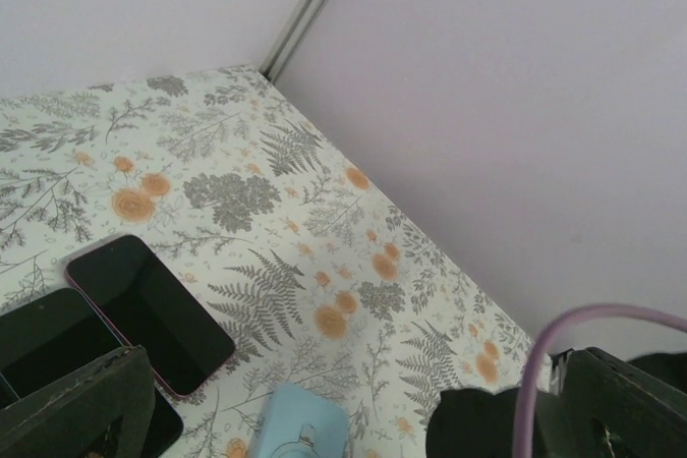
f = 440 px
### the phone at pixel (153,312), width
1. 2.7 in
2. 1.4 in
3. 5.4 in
1

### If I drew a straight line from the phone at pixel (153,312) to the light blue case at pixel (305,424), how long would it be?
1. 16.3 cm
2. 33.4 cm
1

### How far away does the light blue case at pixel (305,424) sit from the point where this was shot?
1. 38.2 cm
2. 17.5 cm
1

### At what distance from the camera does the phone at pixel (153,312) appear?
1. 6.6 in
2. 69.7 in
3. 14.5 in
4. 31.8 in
3

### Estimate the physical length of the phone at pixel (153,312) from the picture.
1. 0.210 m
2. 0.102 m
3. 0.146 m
3

